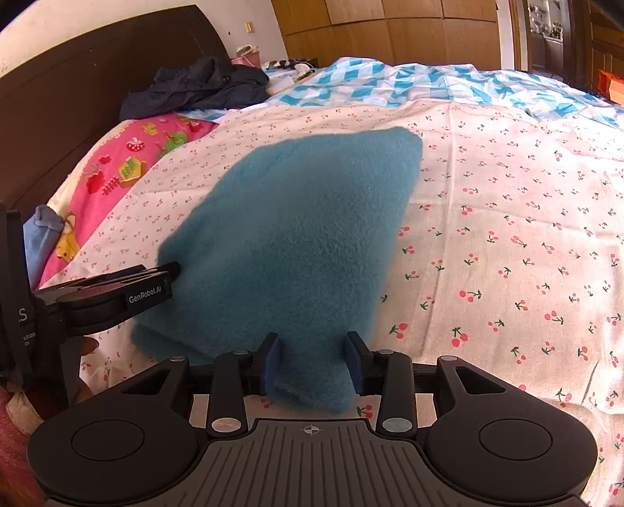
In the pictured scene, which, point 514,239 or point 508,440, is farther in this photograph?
point 514,239

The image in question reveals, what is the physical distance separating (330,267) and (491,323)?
130 millimetres

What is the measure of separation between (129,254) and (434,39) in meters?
2.243

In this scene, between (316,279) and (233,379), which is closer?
(233,379)

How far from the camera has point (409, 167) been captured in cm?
26.7

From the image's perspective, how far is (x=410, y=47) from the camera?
1.561m

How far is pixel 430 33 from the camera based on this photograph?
1.419 m

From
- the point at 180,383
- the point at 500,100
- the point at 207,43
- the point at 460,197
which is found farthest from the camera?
the point at 207,43

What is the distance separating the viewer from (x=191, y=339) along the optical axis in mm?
180

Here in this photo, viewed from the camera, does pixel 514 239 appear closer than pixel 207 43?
Yes

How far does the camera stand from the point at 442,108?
41.5cm

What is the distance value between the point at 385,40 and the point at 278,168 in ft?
6.903

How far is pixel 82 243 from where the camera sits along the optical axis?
1.400 feet

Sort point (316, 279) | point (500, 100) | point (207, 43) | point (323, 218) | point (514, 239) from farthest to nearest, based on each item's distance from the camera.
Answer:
point (207, 43), point (500, 100), point (514, 239), point (323, 218), point (316, 279)

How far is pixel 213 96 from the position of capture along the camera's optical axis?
0.708 meters

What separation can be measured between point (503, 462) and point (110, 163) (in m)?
0.725

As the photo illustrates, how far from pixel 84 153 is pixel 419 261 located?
38.76 inches

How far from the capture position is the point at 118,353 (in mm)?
235

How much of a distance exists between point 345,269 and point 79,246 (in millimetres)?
525

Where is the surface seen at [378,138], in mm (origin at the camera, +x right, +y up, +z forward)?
(72, 144, 290)

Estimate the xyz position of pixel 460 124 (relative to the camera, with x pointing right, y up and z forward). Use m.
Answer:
(0.242, 0.236, 0.388)

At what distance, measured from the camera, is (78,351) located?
0.137 meters

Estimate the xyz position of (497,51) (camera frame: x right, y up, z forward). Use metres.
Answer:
(1.325, 1.571, 1.320)
